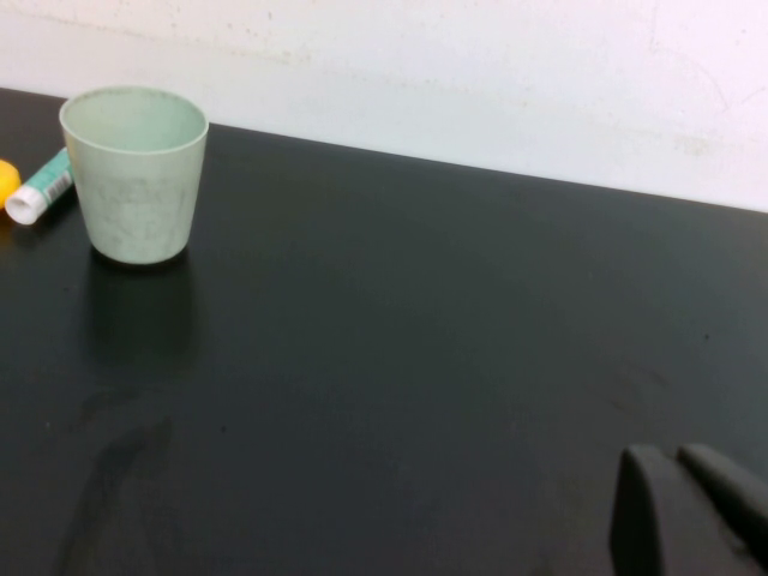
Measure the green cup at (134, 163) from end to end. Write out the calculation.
Real size ~ 11.0 cm
Endpoints: (134, 87), (134, 263)
Size in pixels = 263 - 87 = 176 px
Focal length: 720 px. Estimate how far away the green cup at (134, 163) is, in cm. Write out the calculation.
Depth = focal length * real size / size in pixels = 720 * 11.0 / 176 = 45.0 cm
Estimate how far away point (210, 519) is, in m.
0.334
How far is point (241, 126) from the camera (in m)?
0.631
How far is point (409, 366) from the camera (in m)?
0.435
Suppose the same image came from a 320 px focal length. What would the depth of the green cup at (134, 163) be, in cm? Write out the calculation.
Depth = focal length * real size / size in pixels = 320 * 11.0 / 176 = 20.0 cm
